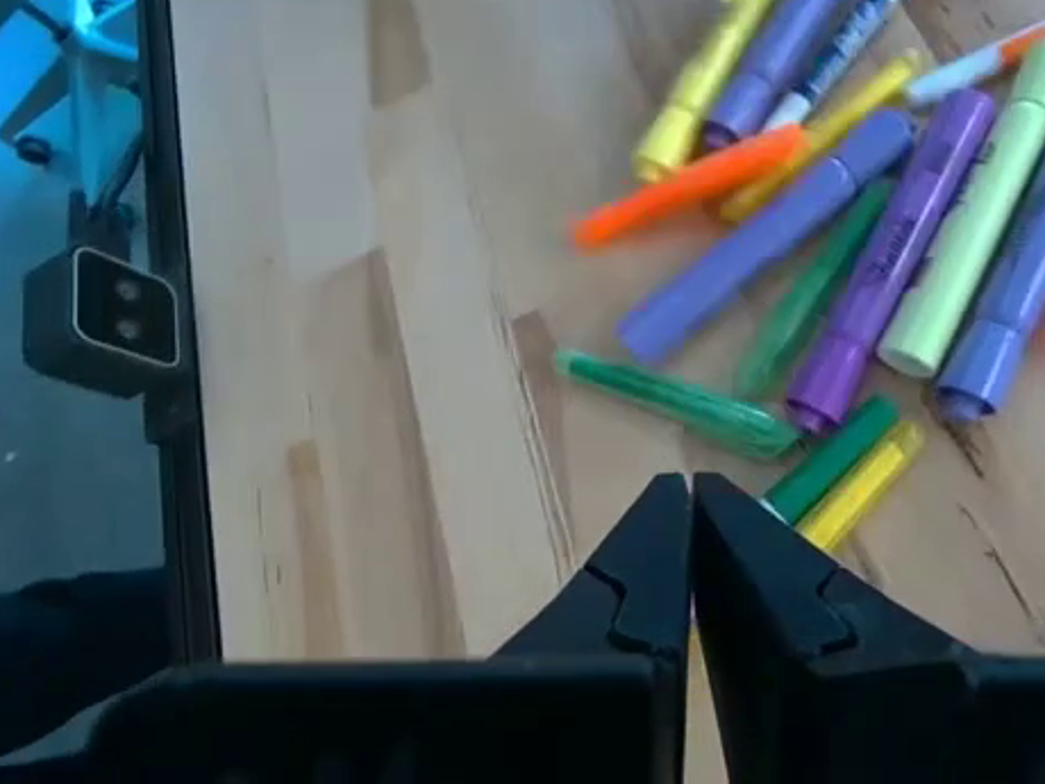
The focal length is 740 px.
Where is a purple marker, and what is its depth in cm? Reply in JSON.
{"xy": [821, 396], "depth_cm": 21.8}
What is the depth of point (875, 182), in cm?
24.1
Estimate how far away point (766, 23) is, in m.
0.28
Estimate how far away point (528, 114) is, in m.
0.30
